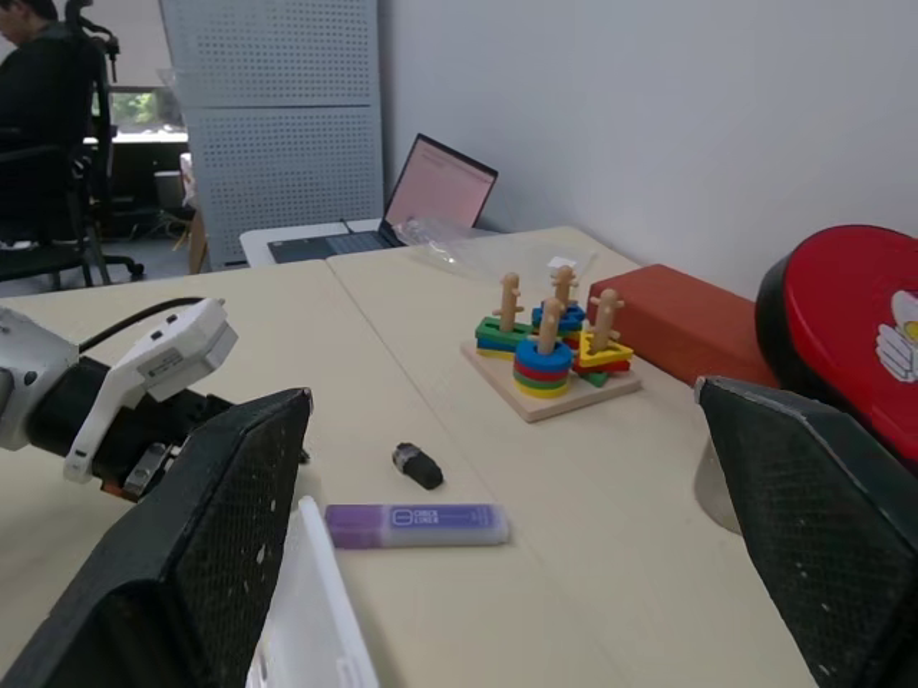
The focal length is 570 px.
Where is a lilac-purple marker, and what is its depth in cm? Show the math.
Position in the image: (377, 526)
Edge pixels: (417, 505), (417, 546)
Size in the image = 546 - 505 = 41 px
True size: about 2.5 cm
Depth = focal length * true size / size in the image = 570 * 2.5 / 41 = 34.8 cm
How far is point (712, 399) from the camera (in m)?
0.10
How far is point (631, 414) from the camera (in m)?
0.48
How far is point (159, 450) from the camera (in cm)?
28.7
